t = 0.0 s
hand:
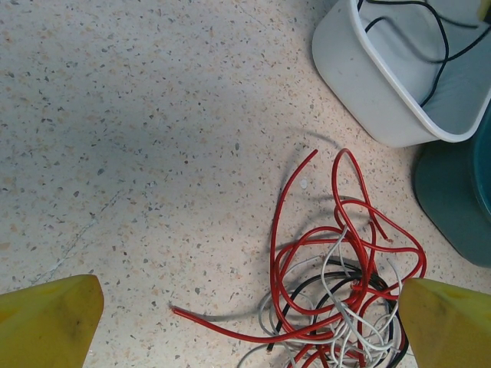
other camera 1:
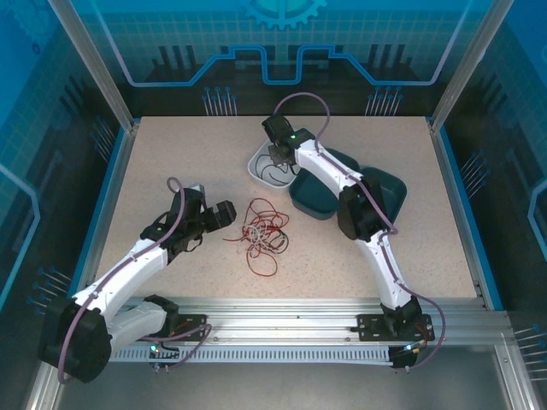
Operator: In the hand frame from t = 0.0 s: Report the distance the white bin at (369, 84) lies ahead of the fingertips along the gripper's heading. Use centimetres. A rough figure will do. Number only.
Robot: 18
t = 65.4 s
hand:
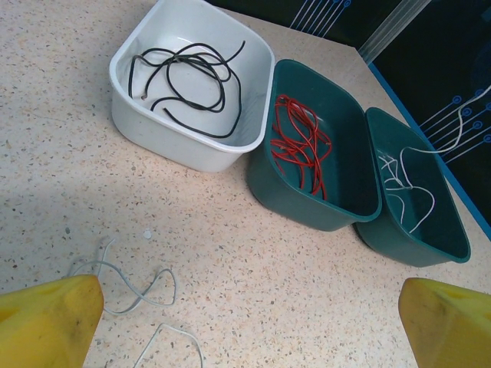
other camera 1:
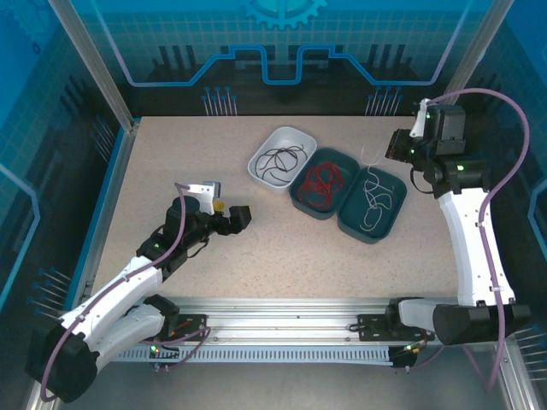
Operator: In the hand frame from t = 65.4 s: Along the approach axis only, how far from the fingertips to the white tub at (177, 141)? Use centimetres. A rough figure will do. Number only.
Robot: 20
